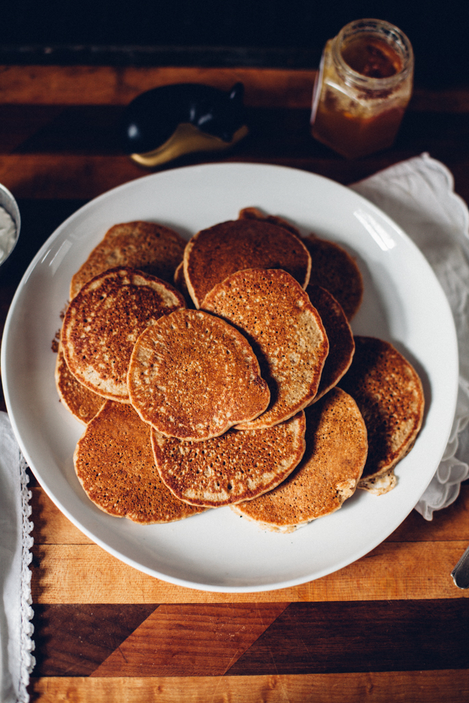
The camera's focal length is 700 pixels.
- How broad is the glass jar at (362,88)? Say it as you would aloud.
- Sixty-seven millimetres.
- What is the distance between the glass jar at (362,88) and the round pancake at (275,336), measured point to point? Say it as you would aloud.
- One hundred ninety-two millimetres.
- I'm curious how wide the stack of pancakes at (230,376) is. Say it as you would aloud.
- Two hundred twenty-five millimetres.
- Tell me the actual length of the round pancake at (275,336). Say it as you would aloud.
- Ninety-one millimetres.
